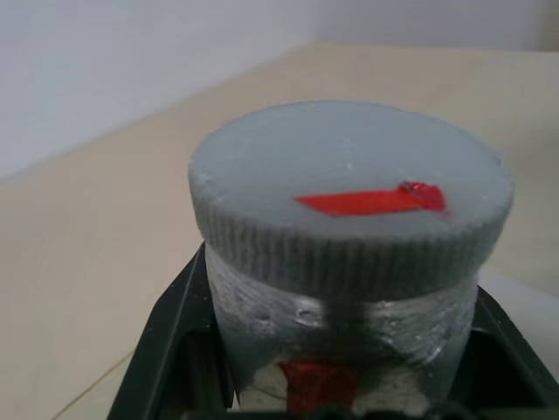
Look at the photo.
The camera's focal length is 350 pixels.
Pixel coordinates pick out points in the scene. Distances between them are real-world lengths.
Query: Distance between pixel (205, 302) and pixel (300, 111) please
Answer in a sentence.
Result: I'd say 4.1cm.
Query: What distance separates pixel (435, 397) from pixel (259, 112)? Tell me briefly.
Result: Around 6.2cm.
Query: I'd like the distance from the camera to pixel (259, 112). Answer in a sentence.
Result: It's roughly 6.7cm from the lens.
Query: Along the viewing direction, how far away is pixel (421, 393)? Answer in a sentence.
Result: I'd estimate 6.0cm.
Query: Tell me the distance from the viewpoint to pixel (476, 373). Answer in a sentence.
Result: I'd say 6.3cm.
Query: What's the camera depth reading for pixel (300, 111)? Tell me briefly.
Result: 6.7cm, roughly.
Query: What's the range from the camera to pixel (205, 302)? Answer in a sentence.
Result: It's roughly 6.4cm from the lens.
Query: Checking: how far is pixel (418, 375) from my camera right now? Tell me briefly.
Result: 5.8cm, roughly.
